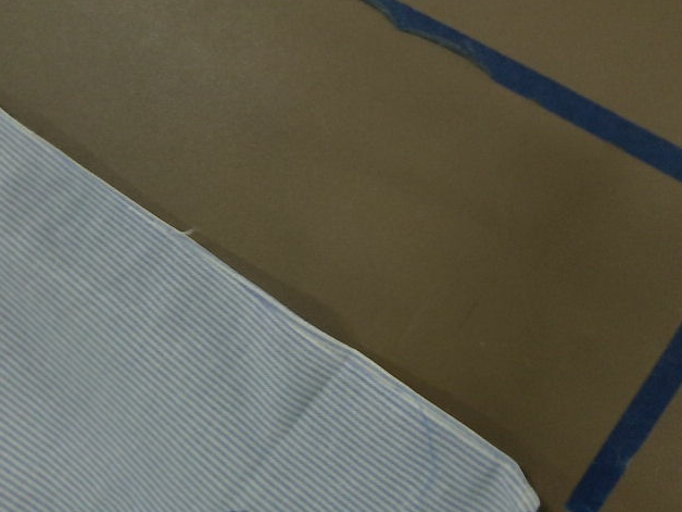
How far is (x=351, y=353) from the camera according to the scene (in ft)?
0.601

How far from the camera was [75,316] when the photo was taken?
20.2 cm

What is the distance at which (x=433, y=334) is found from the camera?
0.593 ft

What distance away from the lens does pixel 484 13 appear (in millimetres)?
183

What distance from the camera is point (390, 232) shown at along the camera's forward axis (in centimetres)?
18.5

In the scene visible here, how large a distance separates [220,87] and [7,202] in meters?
0.103

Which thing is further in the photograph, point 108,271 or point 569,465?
point 108,271

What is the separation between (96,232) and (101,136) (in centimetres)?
3.9

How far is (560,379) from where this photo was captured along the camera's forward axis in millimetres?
173

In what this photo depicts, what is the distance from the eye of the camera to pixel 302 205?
7.50 inches

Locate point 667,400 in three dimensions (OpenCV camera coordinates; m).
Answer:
(0.109, 0.048, 0.168)

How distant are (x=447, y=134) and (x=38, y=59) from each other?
0.570 feet

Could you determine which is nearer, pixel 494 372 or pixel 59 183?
pixel 494 372

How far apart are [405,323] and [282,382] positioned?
50mm

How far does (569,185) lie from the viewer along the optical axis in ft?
0.577

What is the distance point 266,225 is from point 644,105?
0.141 meters

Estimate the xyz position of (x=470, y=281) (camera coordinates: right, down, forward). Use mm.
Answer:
(46, 9, 180)

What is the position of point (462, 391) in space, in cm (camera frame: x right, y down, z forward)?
(4.3, 4.8, 17.8)

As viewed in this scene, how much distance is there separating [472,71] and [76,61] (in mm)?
161

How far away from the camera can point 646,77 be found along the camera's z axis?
174 millimetres
